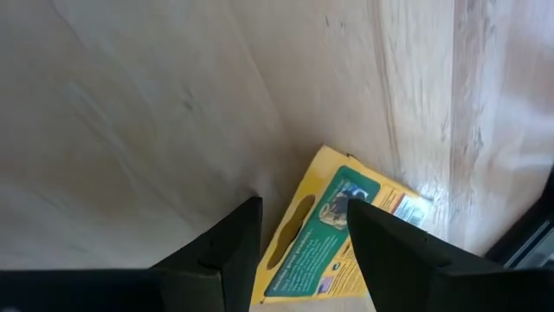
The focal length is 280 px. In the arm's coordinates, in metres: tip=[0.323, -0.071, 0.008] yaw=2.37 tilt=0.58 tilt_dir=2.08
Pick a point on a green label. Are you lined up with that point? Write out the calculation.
Green label: pixel (324, 233)
Going straight down, the gripper lands at: (296, 200)
Error right in the image ≈ 0.014 m
Error up in the image ≈ -0.021 m
Image right, in the arm's axes = (cos(yaw), sin(yaw)) = (cos(2.37), sin(2.37)) = (-0.717, 0.697)
Image up, in the arm's axes = (-sin(yaw), cos(yaw)) = (-0.697, -0.717)
Move = error right · image right + error up · image up = 0.014 · (-0.717, 0.697) + (-0.021) · (-0.697, -0.717) = (0.005, 0.025) m
New position = tip + move = (0.323, -0.071) + (0.005, 0.025) = (0.328, -0.046) m
Length of the move = √(0.005² + 0.025²) = 0.025 m
Lined up (within 0.02 m)? 0.025 ≥ 0.02, so no
